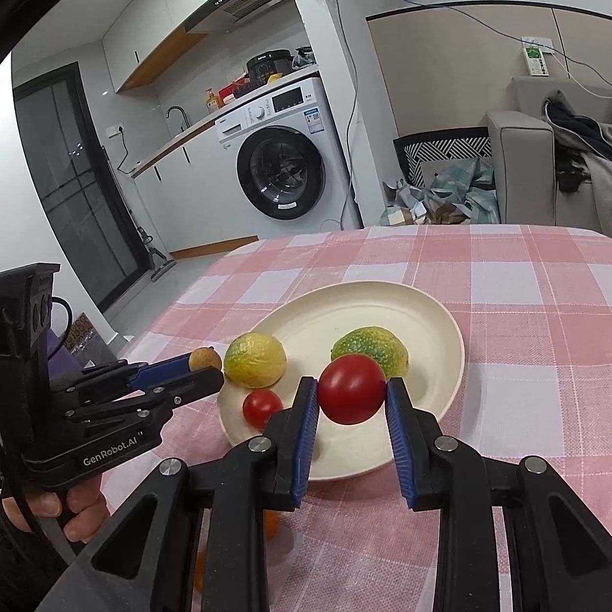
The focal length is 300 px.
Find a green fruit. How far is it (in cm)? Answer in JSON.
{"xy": [376, 343], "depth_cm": 19.0}
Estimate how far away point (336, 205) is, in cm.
130.1
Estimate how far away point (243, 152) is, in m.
1.218
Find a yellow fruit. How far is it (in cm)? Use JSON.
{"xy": [256, 361], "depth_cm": 22.2}
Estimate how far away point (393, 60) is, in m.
1.168
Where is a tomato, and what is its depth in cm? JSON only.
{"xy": [351, 387], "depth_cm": 10.9}
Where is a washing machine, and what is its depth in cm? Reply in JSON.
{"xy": [281, 141], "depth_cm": 113.4}
